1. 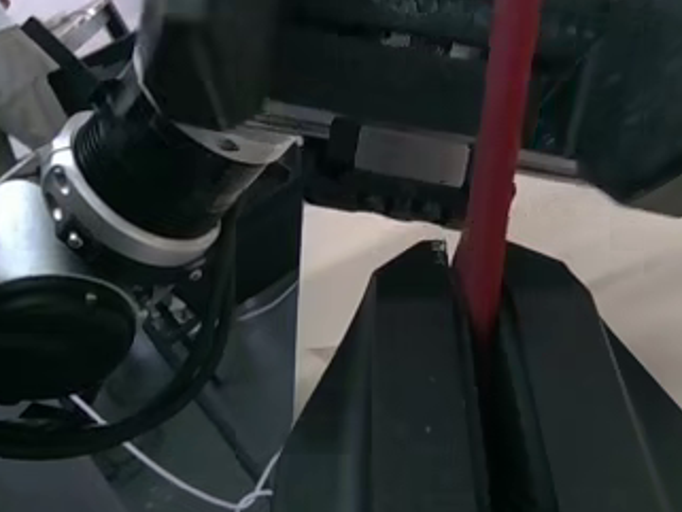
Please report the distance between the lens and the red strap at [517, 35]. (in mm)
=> I'd say 73 mm.
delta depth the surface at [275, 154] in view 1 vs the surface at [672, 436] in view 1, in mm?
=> 206 mm farther.
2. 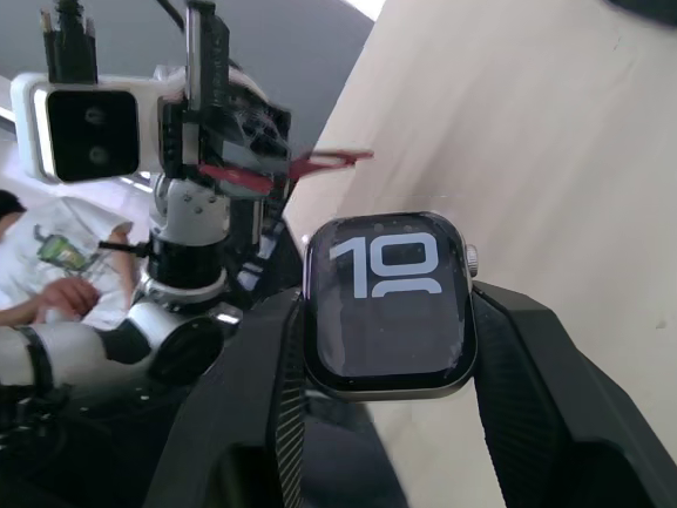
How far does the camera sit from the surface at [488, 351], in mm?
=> About 85 mm.
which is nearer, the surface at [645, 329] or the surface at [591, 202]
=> I'd say the surface at [645, 329].
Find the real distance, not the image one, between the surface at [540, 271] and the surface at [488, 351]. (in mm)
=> Straight line: 147 mm.
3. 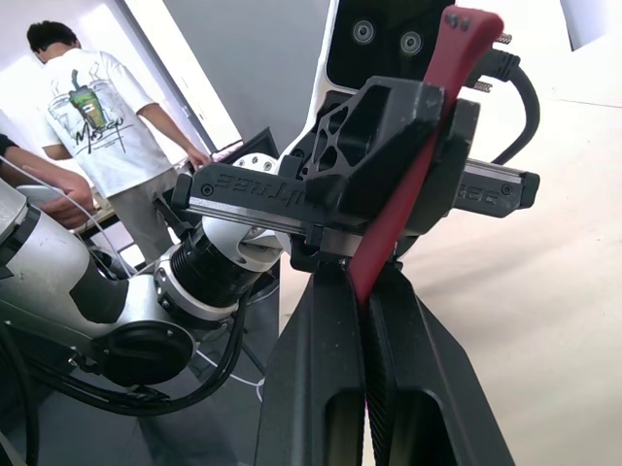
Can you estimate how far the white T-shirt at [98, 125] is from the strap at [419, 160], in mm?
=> ~1487 mm
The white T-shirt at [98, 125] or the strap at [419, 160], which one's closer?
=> The strap is nearer.
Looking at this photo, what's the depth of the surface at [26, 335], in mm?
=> Around 247 mm.
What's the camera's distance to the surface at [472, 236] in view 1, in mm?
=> That's 78 mm.
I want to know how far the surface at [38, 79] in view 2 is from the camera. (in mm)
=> It's roughly 191 mm from the lens.
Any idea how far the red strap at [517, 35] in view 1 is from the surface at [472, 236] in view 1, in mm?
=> Just about 19 mm.
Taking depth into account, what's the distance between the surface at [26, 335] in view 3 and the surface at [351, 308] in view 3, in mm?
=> Roughly 268 mm.
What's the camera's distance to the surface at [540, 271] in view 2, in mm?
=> It's 217 mm away.
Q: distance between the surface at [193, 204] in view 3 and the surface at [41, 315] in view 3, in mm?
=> About 188 mm.
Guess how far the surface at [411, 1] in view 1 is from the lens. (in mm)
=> Somewhere near 128 mm.
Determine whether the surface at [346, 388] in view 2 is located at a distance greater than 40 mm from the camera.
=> yes
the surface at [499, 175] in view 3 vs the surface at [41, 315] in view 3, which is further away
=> I think the surface at [41, 315] in view 3.
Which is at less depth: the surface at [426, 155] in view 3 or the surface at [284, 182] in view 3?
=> I'd say the surface at [426, 155] in view 3.
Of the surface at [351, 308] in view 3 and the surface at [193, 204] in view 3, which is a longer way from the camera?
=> Farther: the surface at [193, 204] in view 3
